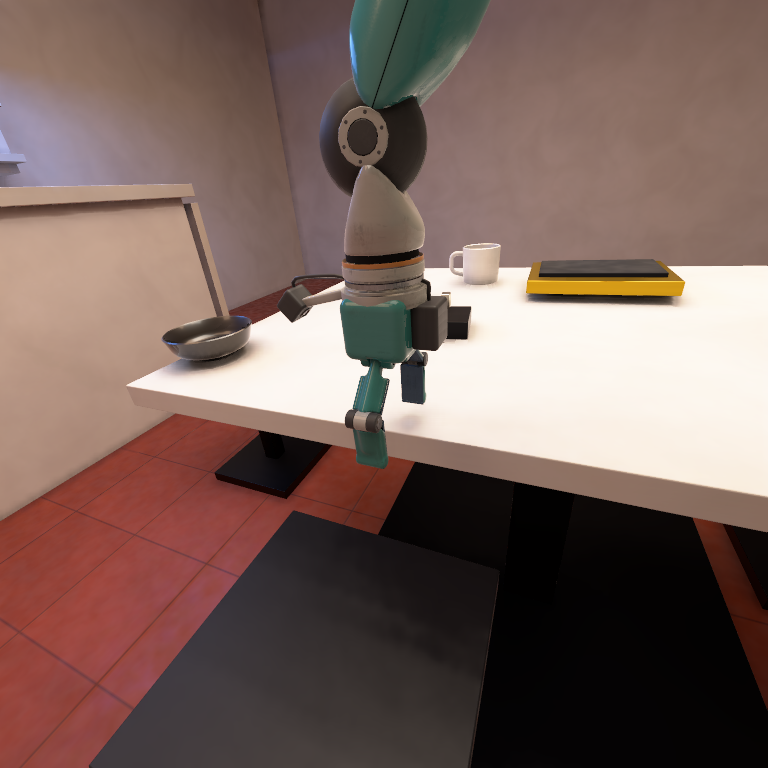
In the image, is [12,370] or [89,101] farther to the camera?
[89,101]

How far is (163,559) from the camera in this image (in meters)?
1.212

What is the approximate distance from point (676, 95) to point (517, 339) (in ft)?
13.559

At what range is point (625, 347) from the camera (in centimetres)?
51.7

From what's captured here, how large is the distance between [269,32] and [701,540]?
5.725 meters

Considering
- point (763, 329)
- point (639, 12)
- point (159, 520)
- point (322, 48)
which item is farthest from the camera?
point (322, 48)

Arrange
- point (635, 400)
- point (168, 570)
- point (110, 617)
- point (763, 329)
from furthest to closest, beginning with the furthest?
point (168, 570) > point (110, 617) > point (763, 329) > point (635, 400)

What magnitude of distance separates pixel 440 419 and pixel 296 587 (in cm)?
37.2

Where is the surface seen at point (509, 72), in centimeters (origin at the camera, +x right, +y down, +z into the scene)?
(117.8, -292.4, 344.5)

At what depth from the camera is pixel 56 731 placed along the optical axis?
32.49 inches

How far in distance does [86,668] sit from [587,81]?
4.875 m

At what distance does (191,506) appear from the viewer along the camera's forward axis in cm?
141.9

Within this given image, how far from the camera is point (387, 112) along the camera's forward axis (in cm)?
21.3

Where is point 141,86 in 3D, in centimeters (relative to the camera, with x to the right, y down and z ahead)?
(-197.0, -241.7, 298.1)

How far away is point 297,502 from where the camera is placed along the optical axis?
139.2cm

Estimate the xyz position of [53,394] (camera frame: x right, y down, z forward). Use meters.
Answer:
(-1.391, 0.044, 1.545)

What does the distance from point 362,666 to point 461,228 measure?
4.427 meters

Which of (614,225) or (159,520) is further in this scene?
(614,225)

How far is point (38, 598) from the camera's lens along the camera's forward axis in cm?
112.3

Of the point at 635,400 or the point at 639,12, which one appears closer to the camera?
the point at 635,400

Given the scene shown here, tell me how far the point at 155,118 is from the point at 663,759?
4.537m

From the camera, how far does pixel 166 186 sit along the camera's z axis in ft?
6.034

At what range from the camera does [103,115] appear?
9.055ft
